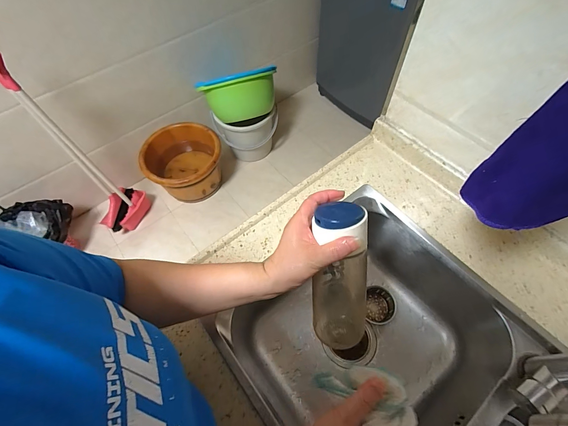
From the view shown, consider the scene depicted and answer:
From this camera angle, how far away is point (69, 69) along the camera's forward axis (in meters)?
0.997

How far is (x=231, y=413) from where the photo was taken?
1.257 feet

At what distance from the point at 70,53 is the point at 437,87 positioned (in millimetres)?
1139

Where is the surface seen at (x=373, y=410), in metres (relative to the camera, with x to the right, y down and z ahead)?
(0.091, 0.200, 0.287)

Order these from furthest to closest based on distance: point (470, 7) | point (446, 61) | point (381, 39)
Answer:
point (381, 39), point (446, 61), point (470, 7)

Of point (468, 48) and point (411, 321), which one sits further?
point (411, 321)

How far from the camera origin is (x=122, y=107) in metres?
1.335

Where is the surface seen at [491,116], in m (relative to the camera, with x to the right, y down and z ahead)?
(0.320, -0.150, 0.437)

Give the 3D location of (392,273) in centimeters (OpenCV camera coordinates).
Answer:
(24.5, 13.6, 63.7)

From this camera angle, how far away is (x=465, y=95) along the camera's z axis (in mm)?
446

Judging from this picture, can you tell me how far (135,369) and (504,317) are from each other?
0.518m

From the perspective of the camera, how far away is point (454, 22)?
39.5cm

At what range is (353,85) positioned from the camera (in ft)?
6.247

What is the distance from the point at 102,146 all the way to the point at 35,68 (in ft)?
1.487

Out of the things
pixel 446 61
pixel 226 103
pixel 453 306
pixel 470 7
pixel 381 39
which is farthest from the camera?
pixel 381 39

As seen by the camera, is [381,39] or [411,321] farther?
[381,39]

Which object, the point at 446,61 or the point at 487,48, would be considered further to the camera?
the point at 446,61

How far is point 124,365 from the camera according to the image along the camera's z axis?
0.665ft

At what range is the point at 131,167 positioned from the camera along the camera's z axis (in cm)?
153.6

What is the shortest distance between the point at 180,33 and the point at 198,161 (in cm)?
59.6

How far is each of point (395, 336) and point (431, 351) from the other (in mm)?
67

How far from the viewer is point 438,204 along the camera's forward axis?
1.781 feet

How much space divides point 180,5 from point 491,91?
1311 millimetres
